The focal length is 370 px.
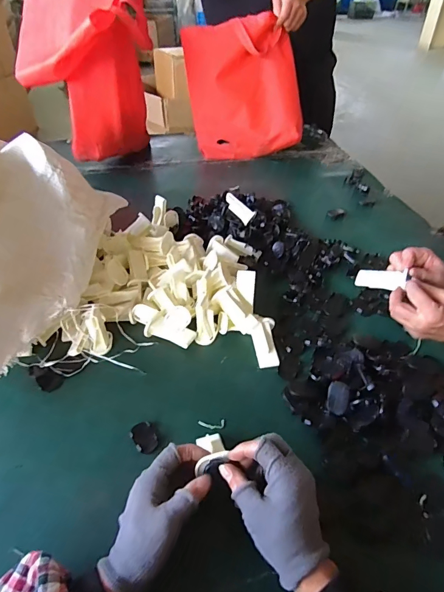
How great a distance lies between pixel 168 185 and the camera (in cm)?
110.9

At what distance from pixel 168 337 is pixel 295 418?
0.227 meters

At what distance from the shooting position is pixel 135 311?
0.619 metres

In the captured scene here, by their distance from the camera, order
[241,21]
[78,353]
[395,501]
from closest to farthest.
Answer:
[395,501], [78,353], [241,21]

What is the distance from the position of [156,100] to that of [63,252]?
7.347 feet

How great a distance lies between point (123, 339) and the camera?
24.02 inches

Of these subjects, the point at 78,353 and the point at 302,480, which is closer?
the point at 302,480

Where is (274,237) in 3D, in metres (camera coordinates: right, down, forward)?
(0.112, -0.124, 0.791)

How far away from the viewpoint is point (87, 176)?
1.094 m

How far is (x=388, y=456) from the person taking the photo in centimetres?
44.0

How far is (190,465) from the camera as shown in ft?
1.318

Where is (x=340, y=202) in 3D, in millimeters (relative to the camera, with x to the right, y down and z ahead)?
(319, -252, 998)

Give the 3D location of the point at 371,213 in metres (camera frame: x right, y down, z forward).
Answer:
(0.369, -0.205, 0.919)

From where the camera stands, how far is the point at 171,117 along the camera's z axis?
2458mm

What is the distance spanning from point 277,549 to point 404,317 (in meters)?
0.357

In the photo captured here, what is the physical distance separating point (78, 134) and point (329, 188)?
72.2 cm

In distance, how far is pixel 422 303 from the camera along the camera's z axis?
1.709 feet

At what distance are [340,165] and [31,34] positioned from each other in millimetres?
962

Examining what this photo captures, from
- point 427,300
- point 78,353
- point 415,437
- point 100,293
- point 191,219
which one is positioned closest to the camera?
point 415,437

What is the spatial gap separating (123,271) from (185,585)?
46.9 centimetres

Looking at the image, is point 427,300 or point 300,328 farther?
point 300,328

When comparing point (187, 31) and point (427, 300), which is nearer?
point (427, 300)

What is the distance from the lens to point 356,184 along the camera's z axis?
1.030 meters
